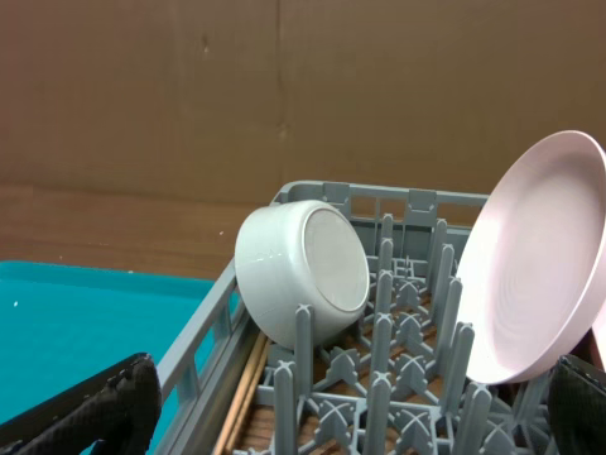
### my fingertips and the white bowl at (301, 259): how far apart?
17.9 centimeters

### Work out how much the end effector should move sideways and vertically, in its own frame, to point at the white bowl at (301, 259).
left: 3.5 centimeters, down: 6.1 centimeters

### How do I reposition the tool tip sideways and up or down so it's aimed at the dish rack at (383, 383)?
right: 1.5 centimeters, down: 8.4 centimeters

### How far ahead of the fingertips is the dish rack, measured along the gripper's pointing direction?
8.1 centimeters

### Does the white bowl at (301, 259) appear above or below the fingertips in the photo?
above

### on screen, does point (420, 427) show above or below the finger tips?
below

